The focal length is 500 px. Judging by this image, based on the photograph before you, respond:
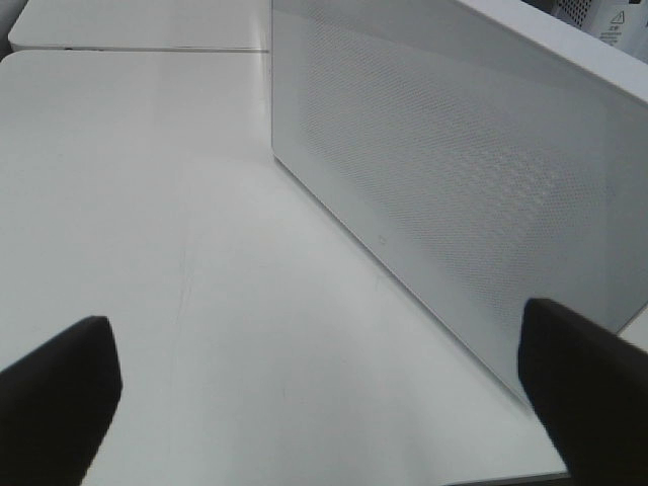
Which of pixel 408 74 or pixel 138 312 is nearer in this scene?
pixel 408 74

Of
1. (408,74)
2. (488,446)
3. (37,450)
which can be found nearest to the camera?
(37,450)

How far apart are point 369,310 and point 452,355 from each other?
0.252 ft

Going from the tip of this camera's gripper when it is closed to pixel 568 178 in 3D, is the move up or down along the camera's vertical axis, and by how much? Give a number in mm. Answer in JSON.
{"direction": "up", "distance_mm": 54}

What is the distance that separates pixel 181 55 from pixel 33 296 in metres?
0.391

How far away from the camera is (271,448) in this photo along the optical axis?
1.161ft

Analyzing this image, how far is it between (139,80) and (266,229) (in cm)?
29.7

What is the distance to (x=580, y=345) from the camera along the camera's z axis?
0.097 meters

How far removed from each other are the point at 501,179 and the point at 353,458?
0.708 ft

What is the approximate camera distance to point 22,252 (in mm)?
450

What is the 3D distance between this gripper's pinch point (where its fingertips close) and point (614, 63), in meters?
0.209

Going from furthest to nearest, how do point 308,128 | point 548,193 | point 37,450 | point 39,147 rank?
point 39,147 > point 308,128 > point 548,193 > point 37,450

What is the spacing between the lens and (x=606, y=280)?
272 mm

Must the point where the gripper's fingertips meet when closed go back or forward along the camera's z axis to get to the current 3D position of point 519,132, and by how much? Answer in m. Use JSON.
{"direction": "forward", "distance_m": 0.157}

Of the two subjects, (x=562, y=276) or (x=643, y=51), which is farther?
(x=643, y=51)

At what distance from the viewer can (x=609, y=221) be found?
0.257m

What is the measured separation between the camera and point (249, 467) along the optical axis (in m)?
0.345

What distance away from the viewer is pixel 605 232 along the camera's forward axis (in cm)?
26.1

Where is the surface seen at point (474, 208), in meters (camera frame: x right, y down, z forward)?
(0.100, -0.008, 0.330)

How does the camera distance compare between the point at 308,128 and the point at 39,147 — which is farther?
the point at 39,147

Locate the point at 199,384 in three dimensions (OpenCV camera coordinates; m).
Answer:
(-0.093, 0.124, 0.381)

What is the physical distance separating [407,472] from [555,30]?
29.3 cm

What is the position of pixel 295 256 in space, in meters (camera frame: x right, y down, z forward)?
(-0.025, 0.033, 0.466)

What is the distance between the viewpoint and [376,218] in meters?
0.433

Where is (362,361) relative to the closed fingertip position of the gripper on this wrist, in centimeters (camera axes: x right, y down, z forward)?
(3.3, 8.1, 28.1)

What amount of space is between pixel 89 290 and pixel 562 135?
1.242 ft

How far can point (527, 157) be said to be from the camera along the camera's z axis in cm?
28.1
